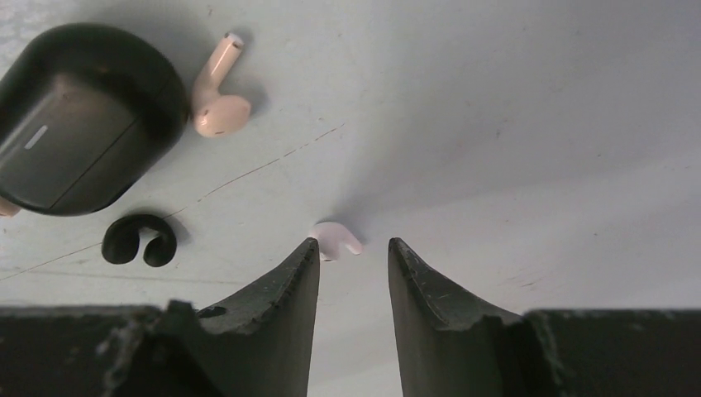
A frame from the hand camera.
[request] For the white earbud seen at (331, 235) to have a larger x coordinate than the black earbud seen at (120, 241), which way must the x-axis increase across the image: left or right?
[reply] right
[request] From the camera's view, is the claim 'the white earbud seen at (331, 235) is not right of the black earbud seen at (120, 241)' mistaken?
[reply] yes
[request] Hit the charging case seen at (93, 95) sideways toward the nearest side edge of the frame. Which way is that, left or right?
[reply] left
